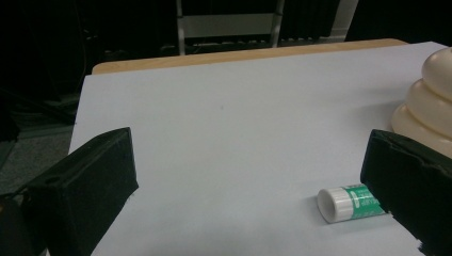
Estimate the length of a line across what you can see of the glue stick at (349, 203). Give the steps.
Physical span: about 2.3 cm
Opposite edges: (347, 186), (352, 217)
Apparent span = sqrt((352 - 347)^2 + (217 - 186)^2) = 31 px
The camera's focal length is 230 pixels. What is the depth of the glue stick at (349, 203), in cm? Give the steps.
Depth = focal length * physical span / apparent span = 230 * 2.3 / 31 = 17.1 cm
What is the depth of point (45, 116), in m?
1.27
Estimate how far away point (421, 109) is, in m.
0.24
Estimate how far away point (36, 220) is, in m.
0.06
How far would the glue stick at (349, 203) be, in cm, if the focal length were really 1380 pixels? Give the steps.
Depth = focal length * physical span / apparent span = 1380 * 2.3 / 31 = 102.4 cm
